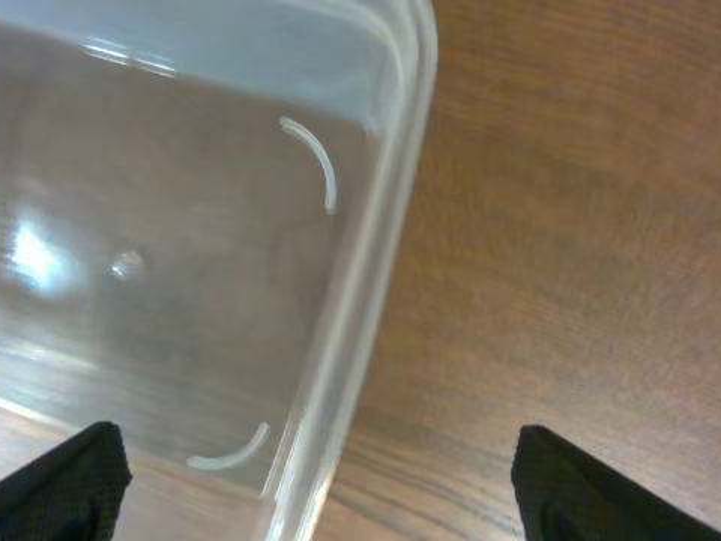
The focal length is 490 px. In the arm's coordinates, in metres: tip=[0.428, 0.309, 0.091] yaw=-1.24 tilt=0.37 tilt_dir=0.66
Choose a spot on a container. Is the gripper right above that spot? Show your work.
Container: at (126, 163)
Going straight down, the gripper lands at: (346, 338)
Error right in the picture ≈ -0.091 m
Error up in the picture ≈ 0.069 m
Picture right, in the arm's axes = (cos(yaw), sin(yaw)) = (cos(-1.24), sin(-1.24)) = (0.325, -0.946)
Picture up, in the arm's axes = (-sin(yaw), cos(yaw)) = (0.946, 0.325)
Move = error right · picture right + error up · picture up = -0.091 · (0.325, -0.946) + 0.069 · (0.946, 0.325) = (0.036, 0.109) m
Target = tip + move = (0.428, 0.309) + (0.036, 0.109) = (0.464, 0.418) m
Distance to move = √(0.036² + 0.109²) = 0.115 m
Lined up (within 0.02 m)? 0.115 ≥ 0.02, so no
